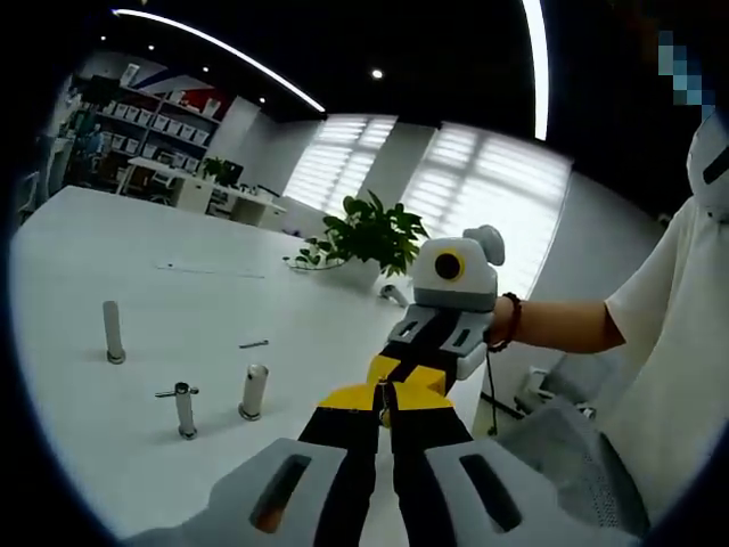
1. Range to the spot at pixel x=501, y=138 in cm? Roughly is fine. Don't use digits.
two hundred twenty-five centimetres
2. Range to the spot at pixel x=267, y=156 in cm? Roughly is fine. Don't use digits.
four hundred fifty-two centimetres
3. Range to the spot at pixel x=229, y=124 in cm? Roughly is fine. Don't use digits.
three hundred fifty-five centimetres
4. Range to the spot at pixel x=514, y=269 in cm? Roughly is fine. Don't use digits.
two hundred fourteen centimetres
5. Range to the spot at pixel x=486, y=427 in cm? Roughly is fine. Don't use digits.
one hundred fifty-eight centimetres
